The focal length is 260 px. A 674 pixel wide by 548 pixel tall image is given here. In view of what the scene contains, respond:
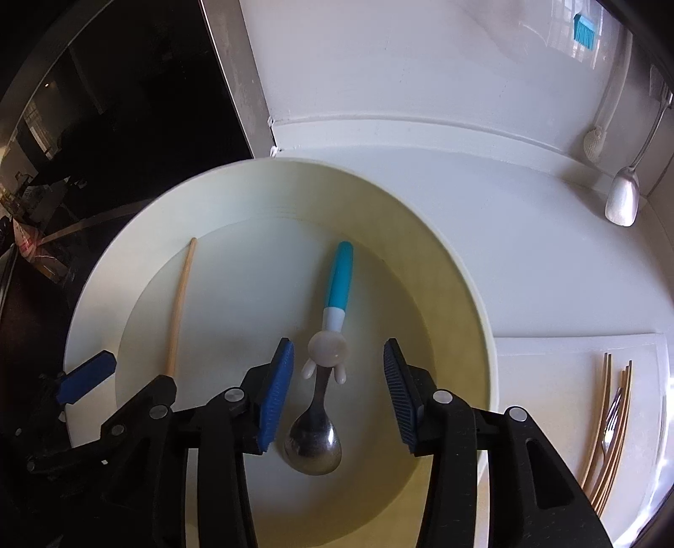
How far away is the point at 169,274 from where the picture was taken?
0.200 meters

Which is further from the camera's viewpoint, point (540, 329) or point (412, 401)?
point (540, 329)

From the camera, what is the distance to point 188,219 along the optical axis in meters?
0.194

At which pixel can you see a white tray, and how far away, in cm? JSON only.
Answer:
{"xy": [546, 379], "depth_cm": 14.5}

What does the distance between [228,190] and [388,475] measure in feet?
0.769

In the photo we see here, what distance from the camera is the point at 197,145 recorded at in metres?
0.222

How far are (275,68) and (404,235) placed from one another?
0.834 feet

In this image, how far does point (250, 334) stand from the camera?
0.558ft

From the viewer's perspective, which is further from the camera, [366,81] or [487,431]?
[366,81]

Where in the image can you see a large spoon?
(626,194)

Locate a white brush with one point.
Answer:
[603, 122]

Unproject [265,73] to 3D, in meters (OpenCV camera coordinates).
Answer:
(-0.085, -0.249, 0.215)

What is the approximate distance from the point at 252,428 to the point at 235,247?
0.168 meters

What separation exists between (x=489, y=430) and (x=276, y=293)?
0.156 metres

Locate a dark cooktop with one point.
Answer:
[127,105]

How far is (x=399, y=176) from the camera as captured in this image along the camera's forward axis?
26.3 cm

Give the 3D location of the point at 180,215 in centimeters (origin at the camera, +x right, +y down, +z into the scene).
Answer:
(-13.7, -6.2, 18.8)

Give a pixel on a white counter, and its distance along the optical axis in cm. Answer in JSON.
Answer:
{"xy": [506, 253], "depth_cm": 20.8}

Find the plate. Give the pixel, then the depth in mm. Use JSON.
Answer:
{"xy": [460, 272], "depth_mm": 116}

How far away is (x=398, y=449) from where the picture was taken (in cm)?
13.1

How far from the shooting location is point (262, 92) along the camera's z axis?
9.29 inches

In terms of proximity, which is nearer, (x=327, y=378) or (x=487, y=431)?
(x=487, y=431)

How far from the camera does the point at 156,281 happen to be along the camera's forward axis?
19.8 centimetres
